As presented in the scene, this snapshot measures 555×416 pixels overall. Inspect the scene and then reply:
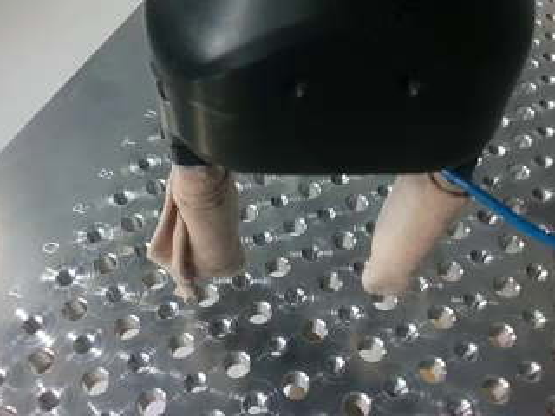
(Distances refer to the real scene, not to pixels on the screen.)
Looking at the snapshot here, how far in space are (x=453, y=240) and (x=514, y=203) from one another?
0.110 feet

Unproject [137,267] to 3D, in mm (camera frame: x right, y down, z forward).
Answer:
(-51, 22, 193)

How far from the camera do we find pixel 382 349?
17.4 cm

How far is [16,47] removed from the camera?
0.916ft

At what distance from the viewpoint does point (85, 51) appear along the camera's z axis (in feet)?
0.912

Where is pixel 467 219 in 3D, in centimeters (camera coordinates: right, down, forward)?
(7.5, 0.5, 20.9)

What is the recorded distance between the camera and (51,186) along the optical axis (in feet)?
0.714

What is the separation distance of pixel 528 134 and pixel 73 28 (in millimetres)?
238

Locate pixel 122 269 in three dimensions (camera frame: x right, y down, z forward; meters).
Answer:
(-0.057, 0.023, 0.192)

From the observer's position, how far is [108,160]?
22.8cm

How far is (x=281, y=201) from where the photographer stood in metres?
0.215

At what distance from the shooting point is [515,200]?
0.215 m

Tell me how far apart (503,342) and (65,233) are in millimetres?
163

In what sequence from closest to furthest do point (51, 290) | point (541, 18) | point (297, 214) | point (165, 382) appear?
point (165, 382) < point (51, 290) < point (297, 214) < point (541, 18)

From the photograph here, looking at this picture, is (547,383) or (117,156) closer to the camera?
(547,383)

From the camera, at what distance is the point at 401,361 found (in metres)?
0.171

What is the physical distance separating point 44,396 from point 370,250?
0.121 m

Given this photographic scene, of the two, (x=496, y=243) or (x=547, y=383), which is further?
(x=496, y=243)

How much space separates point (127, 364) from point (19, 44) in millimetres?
197

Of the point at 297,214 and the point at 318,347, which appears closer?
the point at 318,347

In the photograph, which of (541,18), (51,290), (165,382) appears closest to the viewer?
(165,382)

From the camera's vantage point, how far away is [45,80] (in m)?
0.262

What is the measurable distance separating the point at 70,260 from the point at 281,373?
8.9 cm
